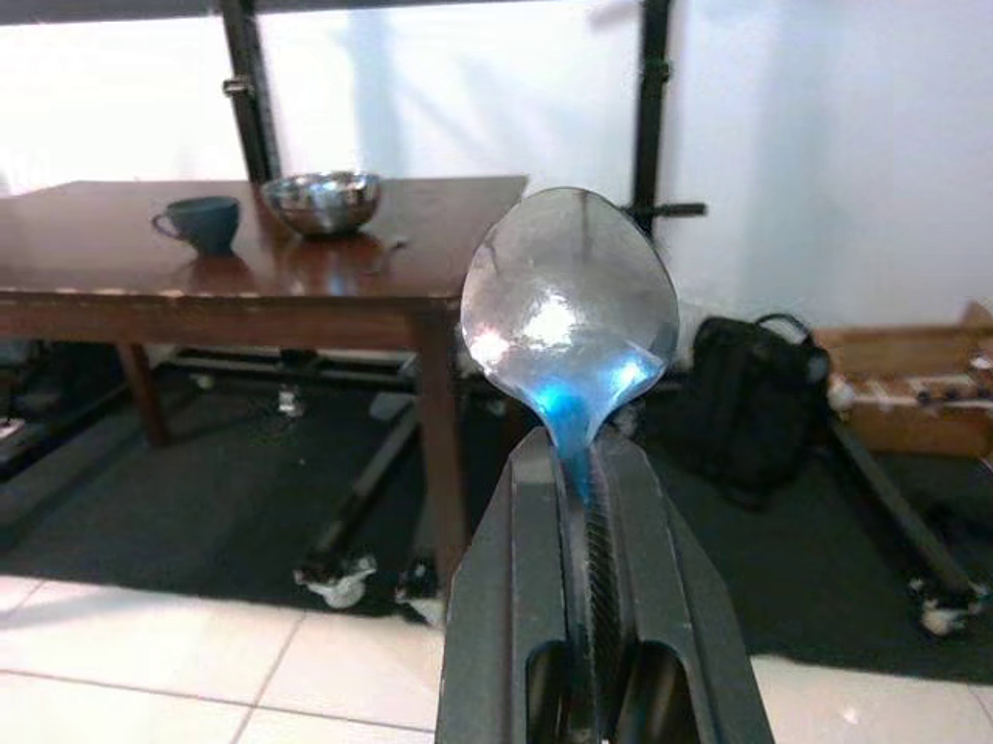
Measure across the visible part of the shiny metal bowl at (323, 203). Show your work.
Physical size ≈ 14.2 cm
Edge pixels: (270, 208), (379, 199)
Size in the image = √((379 - 270)² + (208 - 199)²) = 109 px
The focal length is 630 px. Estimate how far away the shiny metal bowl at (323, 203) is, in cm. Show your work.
Depth = focal length · physical size / size in the image = 630 · 14.2 / 109 = 82.1 cm
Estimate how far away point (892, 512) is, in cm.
105.2
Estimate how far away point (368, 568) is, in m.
1.07
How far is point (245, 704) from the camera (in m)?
0.93
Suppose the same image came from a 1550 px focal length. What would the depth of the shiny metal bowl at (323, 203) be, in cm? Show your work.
Depth = focal length · physical size / size in the image = 1550 · 14.2 / 109 = 201.9 cm
